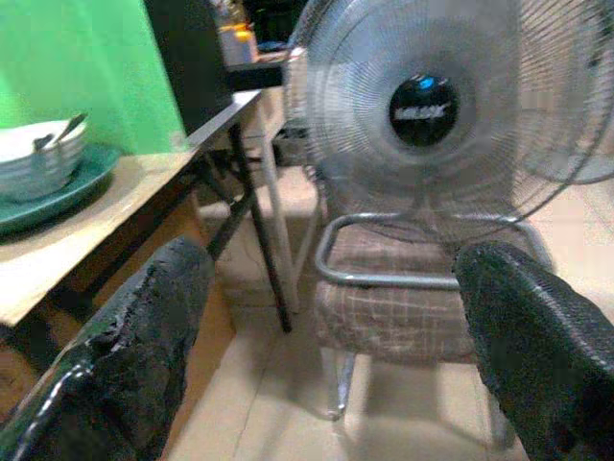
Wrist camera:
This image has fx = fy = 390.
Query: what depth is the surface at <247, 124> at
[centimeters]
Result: 84 cm, roughly.
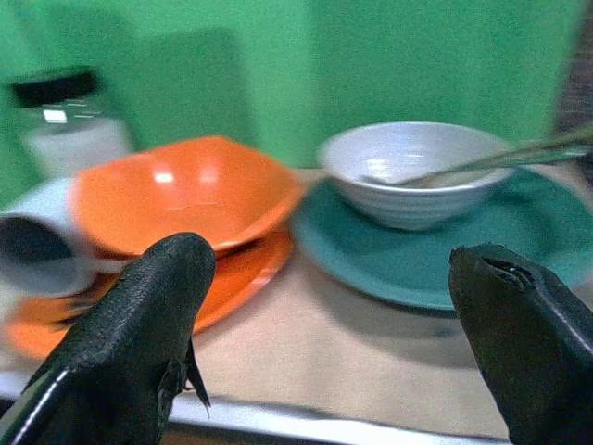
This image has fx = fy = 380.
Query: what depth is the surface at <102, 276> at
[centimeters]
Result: 31 cm, roughly.
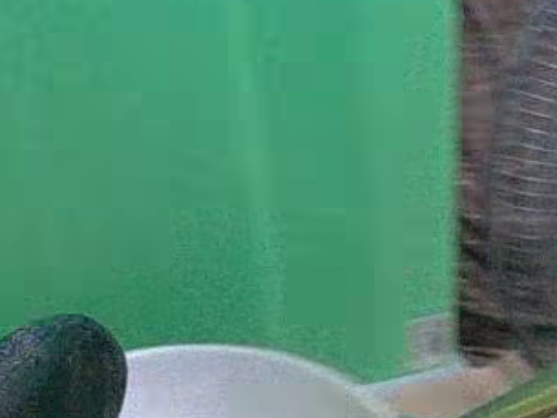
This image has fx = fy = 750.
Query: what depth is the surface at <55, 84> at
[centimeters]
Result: 27 cm, roughly.
